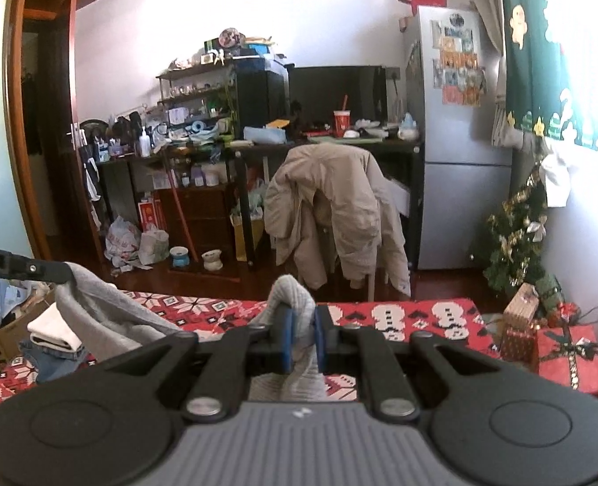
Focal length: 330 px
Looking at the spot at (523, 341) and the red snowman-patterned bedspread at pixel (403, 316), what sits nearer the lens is the red snowman-patterned bedspread at pixel (403, 316).
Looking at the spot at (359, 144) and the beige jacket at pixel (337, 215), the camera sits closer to the beige jacket at pixel (337, 215).
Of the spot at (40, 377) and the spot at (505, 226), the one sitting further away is the spot at (505, 226).
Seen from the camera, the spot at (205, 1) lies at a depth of 1.8 metres.
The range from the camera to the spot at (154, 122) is 2.1 metres.
